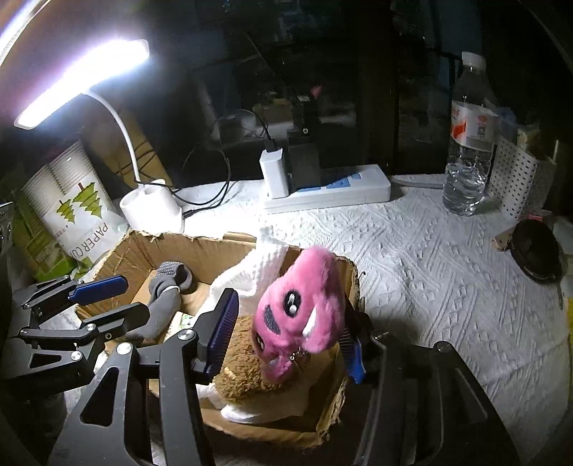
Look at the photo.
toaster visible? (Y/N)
N
please estimate depth for the point at 283,413
(in cm)
Approximately 10.9 cm
Give a pixel on a pink plush, and its distance along the optical axis in cm.
301,312, 8.5 cm
Locate a brown plush and estimate the distance from the camera (cm).
240,373, 11.0 cm
